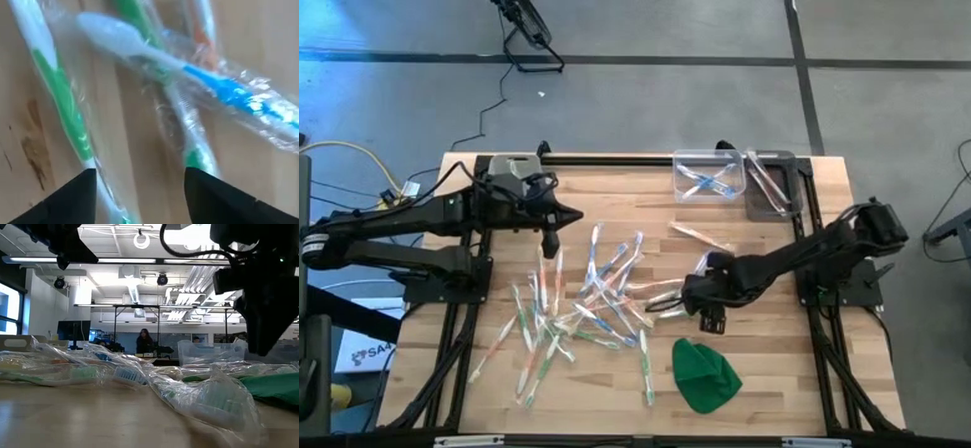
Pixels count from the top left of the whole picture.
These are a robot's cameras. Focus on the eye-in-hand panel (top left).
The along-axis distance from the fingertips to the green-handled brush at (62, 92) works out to 3.6 centimetres.
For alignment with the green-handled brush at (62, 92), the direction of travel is left.
